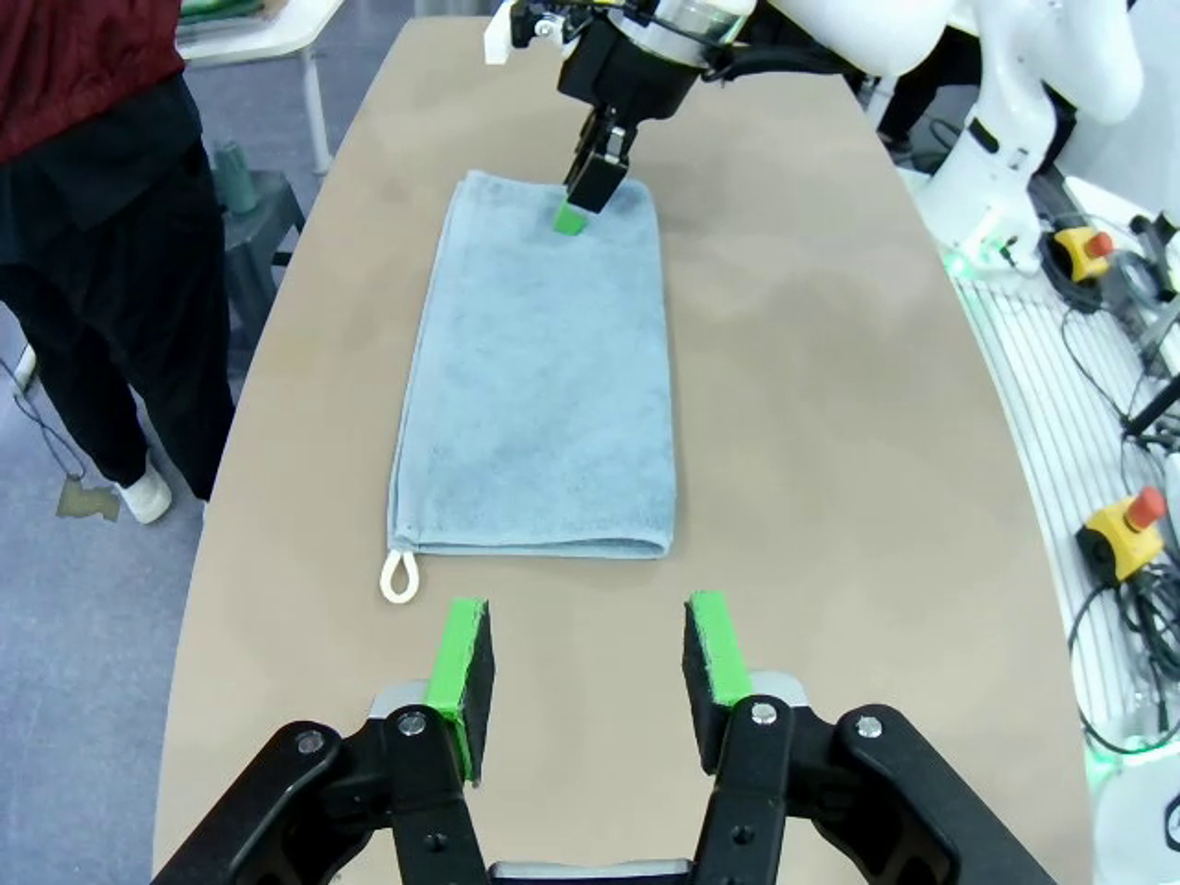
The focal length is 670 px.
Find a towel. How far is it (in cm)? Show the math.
Position in the image: (544, 369)
Endpoints: (408, 385), (672, 398)
Apparent span = √((672 − 408)² + (398 − 385)²) = 264 px
Physical span ≈ 17.9 cm
Depth = focal length × physical span ÷ apparent span = 670 × 17.9 ÷ 264 = 45.4 cm
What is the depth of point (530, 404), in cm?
44.2
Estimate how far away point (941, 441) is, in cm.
47.0
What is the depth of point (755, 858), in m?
0.070
